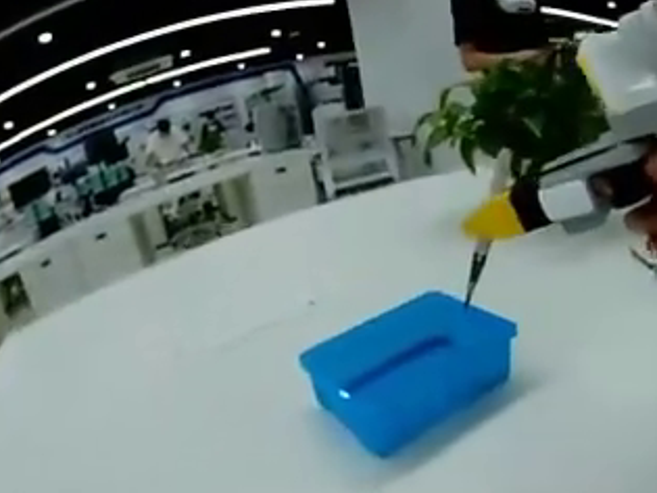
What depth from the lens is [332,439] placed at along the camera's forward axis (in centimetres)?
34.8

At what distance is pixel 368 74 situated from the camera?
3.62 meters

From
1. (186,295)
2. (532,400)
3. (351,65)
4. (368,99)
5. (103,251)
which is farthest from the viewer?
(351,65)

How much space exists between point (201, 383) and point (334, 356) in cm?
18.4

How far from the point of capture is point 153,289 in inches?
34.39

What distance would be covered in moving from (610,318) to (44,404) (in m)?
0.77

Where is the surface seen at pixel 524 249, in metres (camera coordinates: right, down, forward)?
(0.306, -0.005, 0.648)

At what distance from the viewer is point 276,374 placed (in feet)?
1.52

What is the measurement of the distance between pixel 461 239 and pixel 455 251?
0.06 metres

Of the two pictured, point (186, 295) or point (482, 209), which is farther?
point (186, 295)

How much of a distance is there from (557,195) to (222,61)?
584.4 centimetres

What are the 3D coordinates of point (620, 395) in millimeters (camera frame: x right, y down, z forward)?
(255, 119, 306)

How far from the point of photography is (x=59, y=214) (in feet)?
15.41

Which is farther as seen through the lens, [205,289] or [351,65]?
[351,65]

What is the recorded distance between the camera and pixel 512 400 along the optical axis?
34.1 centimetres

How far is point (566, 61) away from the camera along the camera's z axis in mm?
619

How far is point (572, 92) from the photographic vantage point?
1.975ft
